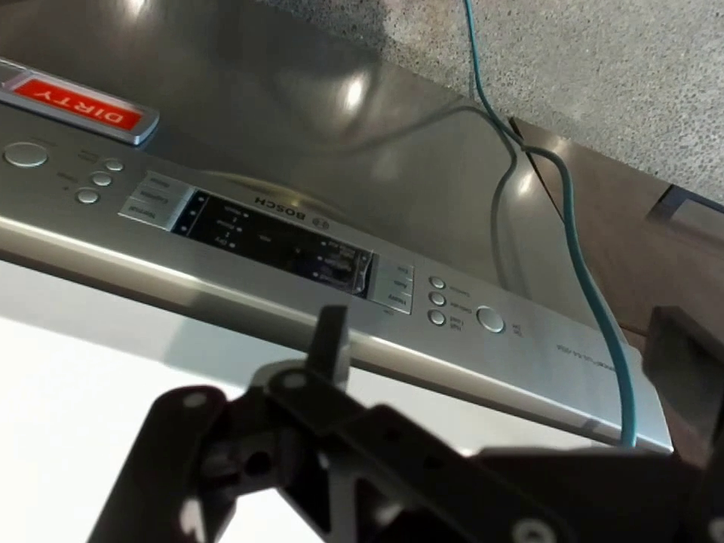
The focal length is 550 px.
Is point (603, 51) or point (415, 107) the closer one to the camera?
point (415, 107)

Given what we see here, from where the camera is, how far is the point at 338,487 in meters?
0.096

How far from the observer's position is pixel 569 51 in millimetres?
977

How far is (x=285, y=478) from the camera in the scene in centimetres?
11.7

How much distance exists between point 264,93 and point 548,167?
0.428 m

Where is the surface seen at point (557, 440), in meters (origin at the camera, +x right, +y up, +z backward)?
(0.119, -0.103, -0.329)

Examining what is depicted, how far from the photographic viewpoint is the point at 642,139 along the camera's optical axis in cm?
105.3

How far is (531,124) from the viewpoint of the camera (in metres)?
1.051

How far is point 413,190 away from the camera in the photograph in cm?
54.1

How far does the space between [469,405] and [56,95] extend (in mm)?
351

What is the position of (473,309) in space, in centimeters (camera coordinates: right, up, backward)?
(7.6, -2.6, -37.2)

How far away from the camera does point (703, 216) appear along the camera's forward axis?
87.8 cm

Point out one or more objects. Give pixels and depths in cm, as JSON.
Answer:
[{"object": "buttons", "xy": [490, 320], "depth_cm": 37.0}]

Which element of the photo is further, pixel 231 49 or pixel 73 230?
pixel 231 49

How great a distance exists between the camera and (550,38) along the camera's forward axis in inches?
38.08

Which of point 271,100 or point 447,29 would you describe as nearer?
point 271,100

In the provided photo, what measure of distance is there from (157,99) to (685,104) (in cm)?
95.7
